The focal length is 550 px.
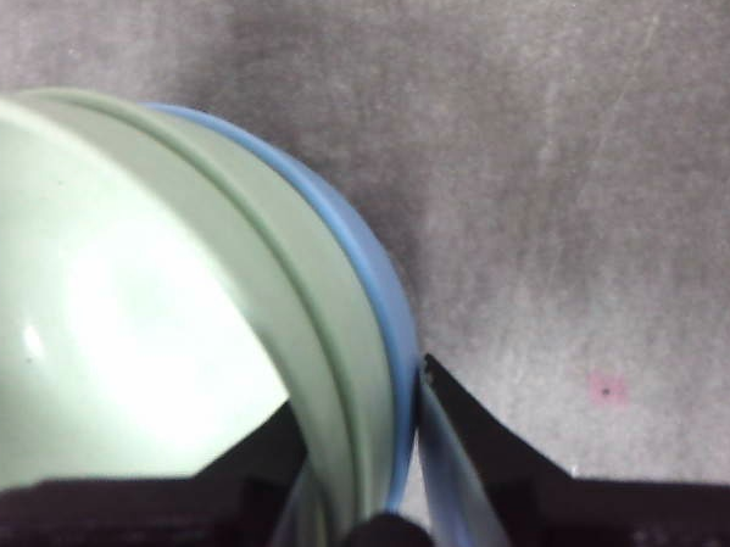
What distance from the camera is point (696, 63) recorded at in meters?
0.14

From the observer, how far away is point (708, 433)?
14.9 cm

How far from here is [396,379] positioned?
0.12m

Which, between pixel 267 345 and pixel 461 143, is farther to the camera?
pixel 461 143

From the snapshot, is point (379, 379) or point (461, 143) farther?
point (461, 143)

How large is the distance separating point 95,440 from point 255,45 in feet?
0.44

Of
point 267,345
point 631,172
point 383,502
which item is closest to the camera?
point 267,345

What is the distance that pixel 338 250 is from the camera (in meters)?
0.12

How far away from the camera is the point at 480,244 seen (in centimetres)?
16.7

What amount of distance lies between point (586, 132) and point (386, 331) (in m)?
0.09

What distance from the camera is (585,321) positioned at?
0.16 metres

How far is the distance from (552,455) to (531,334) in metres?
0.04

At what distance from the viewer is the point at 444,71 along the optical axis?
0.547ft

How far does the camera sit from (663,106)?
0.15 m

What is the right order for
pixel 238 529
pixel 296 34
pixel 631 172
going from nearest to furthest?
pixel 238 529
pixel 631 172
pixel 296 34

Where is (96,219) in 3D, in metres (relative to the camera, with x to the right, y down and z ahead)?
(-0.070, -0.014, 0.146)

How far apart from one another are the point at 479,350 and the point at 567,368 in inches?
1.02

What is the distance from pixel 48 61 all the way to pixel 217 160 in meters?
0.17

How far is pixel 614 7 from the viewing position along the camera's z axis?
5.85 inches

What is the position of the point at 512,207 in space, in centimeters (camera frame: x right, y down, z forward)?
(4.4, -2.0, 16.3)

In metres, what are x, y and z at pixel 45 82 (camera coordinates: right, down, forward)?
(-0.126, -0.076, 0.221)

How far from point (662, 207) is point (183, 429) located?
0.15 meters

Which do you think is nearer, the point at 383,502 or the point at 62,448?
the point at 383,502
